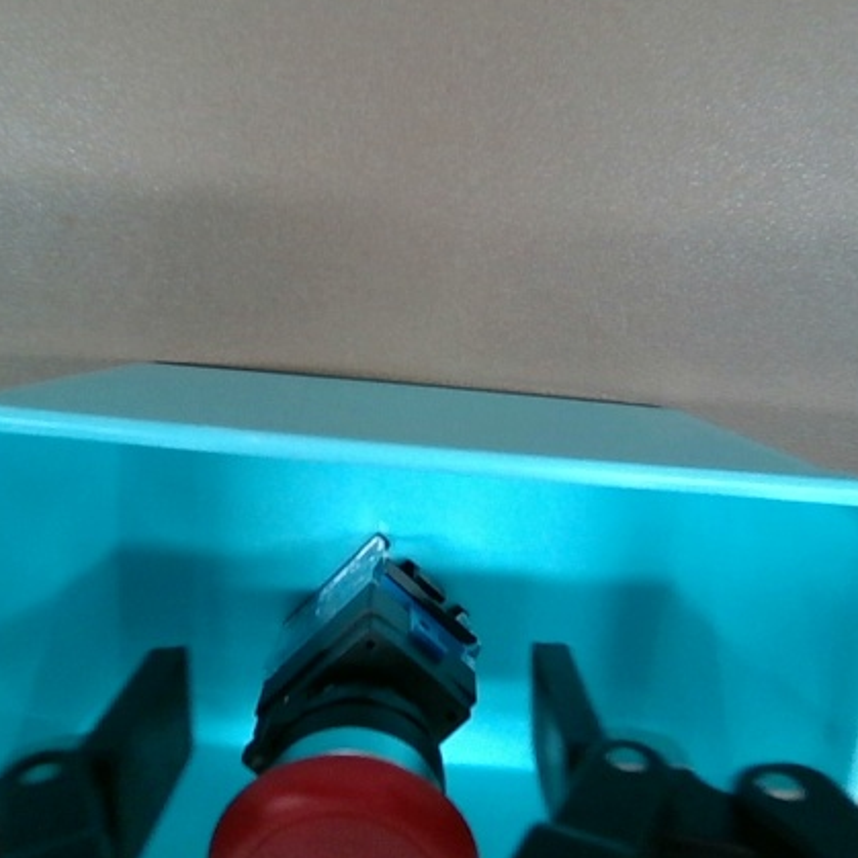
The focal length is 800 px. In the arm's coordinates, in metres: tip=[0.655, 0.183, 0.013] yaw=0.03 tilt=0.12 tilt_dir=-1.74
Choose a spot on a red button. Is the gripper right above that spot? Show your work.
Red button: pixel (347, 818)
Spot straight below the gripper: (369, 627)
Gap right in the image ≈ 0.004 m
Gap up in the image ≈ 0.018 m (measured in the arm's xy plane; from this camera angle, the point appears below the landing spot)
Image right, in the arm's axes = (cos(yaw), sin(yaw)) = (cos(0.03), sin(0.03)) = (1.000, 0.030)
Image up, in the arm's axes = (-sin(yaw), cos(yaw)) = (-0.030, 1.000)
Move = gap right × image right + gap up × image up = 0.004 × (1.000, 0.030) + 0.018 × (-0.030, 1.000) = (0.003, 0.018) m
Goal = tip + move = (0.655, 0.183) + (0.003, 0.018) = (0.658, 0.201) m
Length of the move = √(0.003² + 0.018²) = 0.018 m
Lined up (within 0.02 m)? 0.018 < 0.02, so yes
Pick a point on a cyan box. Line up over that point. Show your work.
Cyan box: pixel (367, 443)
Spot straight below the gripper: (369, 627)
Gap right in the image ≈ 0.007 m
Gap up in the image ≈ 0.065 m
Image right, in the arm's axes = (cos(yaw), sin(yaw)) = (cos(0.03), sin(0.03)) = (1.000, 0.030)
Image up, in the arm's axes = (-sin(yaw), cos(yaw)) = (-0.030, 1.000)
Move = gap right × image right + gap up × image up = 0.007 × (1.000, 0.030) + 0.065 × (-0.030, 1.000) = (0.005, 0.065) m
Goal = tip + move = (0.655, 0.183) + (0.005, 0.065) = (0.660, 0.248) m
Length of the move = √(0.005² + 0.065²) = 0.065 m
Lined up already (within 0.02 m)? 0.065 ≥ 0.02, so no
